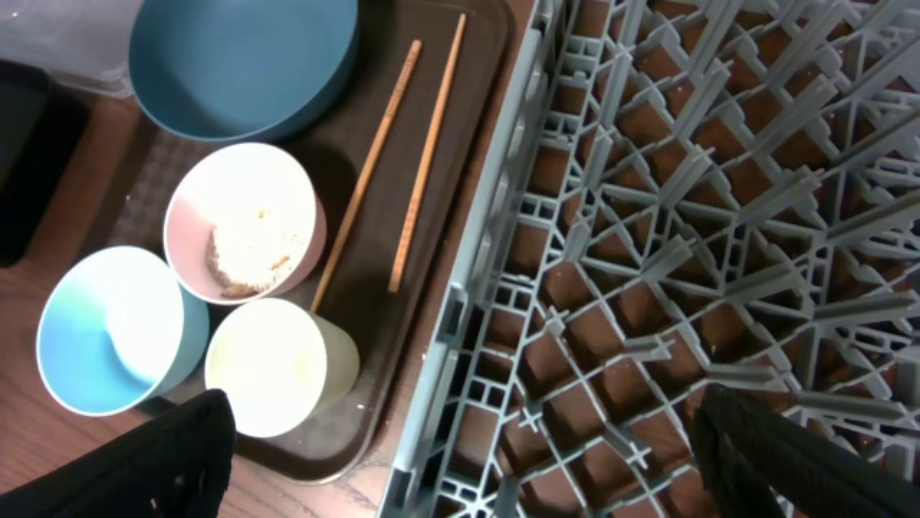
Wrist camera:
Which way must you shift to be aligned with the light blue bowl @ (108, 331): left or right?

left

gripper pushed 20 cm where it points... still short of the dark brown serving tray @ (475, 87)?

Yes

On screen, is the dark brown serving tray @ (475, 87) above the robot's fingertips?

Yes

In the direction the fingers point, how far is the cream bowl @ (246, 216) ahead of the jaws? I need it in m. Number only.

0.279

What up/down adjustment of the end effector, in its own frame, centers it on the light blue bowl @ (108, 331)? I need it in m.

0.141 down

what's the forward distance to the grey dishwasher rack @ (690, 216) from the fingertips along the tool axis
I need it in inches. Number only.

9.2

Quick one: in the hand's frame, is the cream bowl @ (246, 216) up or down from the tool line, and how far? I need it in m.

0.054 down

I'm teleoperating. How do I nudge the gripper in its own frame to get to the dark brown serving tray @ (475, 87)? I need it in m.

0.013 right / 0.040 up / 0.328 forward

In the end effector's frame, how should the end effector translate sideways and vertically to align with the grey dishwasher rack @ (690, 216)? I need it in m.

0.162 right / 0.037 down

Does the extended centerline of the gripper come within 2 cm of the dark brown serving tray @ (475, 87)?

No

